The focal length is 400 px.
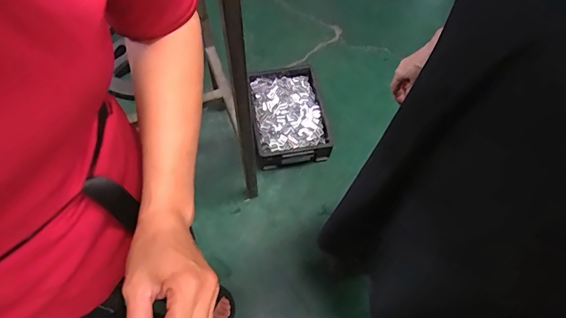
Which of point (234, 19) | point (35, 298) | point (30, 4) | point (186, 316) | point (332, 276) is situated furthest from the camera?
point (332, 276)

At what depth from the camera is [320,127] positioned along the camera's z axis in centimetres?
133.6

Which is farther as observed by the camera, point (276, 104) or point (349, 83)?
point (349, 83)

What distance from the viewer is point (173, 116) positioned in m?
0.364

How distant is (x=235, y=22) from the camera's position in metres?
0.656

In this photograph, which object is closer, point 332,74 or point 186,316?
point 186,316

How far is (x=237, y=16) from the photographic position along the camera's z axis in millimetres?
649

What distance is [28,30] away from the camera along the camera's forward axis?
8.01 inches

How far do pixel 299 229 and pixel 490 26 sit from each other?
3.378 ft

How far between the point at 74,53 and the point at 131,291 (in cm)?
17.1

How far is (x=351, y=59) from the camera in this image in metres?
1.544

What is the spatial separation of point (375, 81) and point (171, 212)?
1.273 metres

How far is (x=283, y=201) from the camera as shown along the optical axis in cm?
133.1

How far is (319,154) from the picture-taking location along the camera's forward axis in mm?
1372

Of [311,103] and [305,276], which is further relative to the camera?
[311,103]

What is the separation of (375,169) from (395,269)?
200mm

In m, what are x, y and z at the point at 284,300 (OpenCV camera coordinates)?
(0.005, 0.422, 1.199)

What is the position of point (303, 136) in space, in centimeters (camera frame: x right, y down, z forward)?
(6.7, -7.5, 132.2)

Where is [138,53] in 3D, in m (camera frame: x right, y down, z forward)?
(-0.136, -0.099, 0.380)

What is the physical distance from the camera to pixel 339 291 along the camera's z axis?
1.174 meters

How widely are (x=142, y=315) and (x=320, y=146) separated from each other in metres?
1.068

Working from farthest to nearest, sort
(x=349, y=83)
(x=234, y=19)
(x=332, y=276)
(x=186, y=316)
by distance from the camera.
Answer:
(x=349, y=83), (x=332, y=276), (x=234, y=19), (x=186, y=316)

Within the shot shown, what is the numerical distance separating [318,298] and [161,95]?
970 mm
